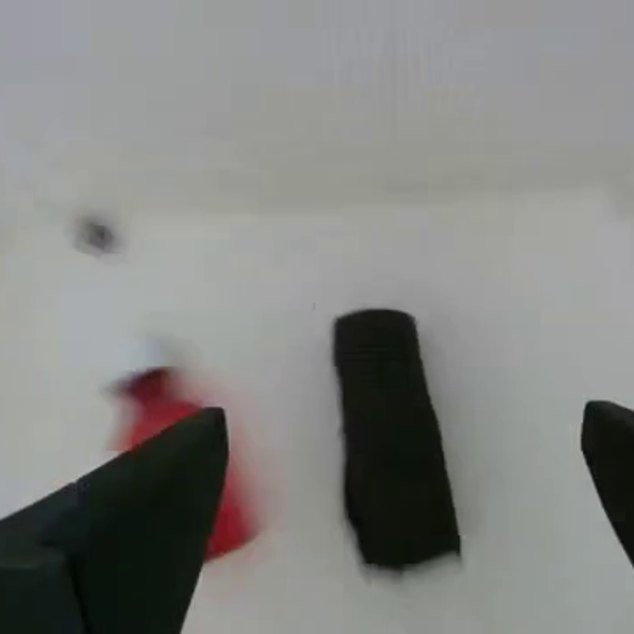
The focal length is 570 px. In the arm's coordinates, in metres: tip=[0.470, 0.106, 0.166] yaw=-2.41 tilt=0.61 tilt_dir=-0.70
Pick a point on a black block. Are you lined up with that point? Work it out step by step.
Black block: pixel (395, 464)
Spot straight below the gripper: (403, 448)
Offset right in the picture ≈ -0.003 m
Offset up in the picture ≈ -0.007 m
Picture right, in the arm's axes = (cos(yaw), sin(yaw)) = (cos(-2.41), sin(-2.41)) = (-0.744, -0.668)
Picture up, in the arm's axes = (-sin(yaw), cos(yaw)) = (0.668, -0.744)
Move = offset right · picture right + offset up · picture up = -0.003 · (-0.744, -0.668) + (-0.007) · (0.668, -0.744) = (-0.002, 0.007) m
New position = tip + move = (0.470, 0.106) + (-0.002, 0.007) = (0.468, 0.113) m
Length of the move = √((-0.002)² + 0.007²) = 0.007 m
Lined up (within 0.02 m)? 0.007 < 0.02, so yes
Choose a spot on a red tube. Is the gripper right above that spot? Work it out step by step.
Red tube: pixel (155, 412)
Spot straight below the gripper: (403, 448)
Offset right in the picture ≈ -0.120 m
Offset up in the picture ≈ 0.019 m
Picture right, in the arm's axes = (cos(yaw), sin(yaw)) = (cos(-2.41), sin(-2.41)) = (-0.744, -0.668)
Picture up, in the arm's axes = (-sin(yaw), cos(yaw)) = (0.668, -0.744)
Move = offset right · picture right + offset up · picture up = -0.120 · (-0.744, -0.668) + 0.019 · (0.668, -0.744) = (0.102, 0.066) m
New position = tip + move = (0.470, 0.106) + (0.102, 0.066) = (0.572, 0.172) m
Length of the move = √(0.102² + 0.066²) = 0.121 m
Lined up (within 0.02 m)? 0.121 ≥ 0.02, so no
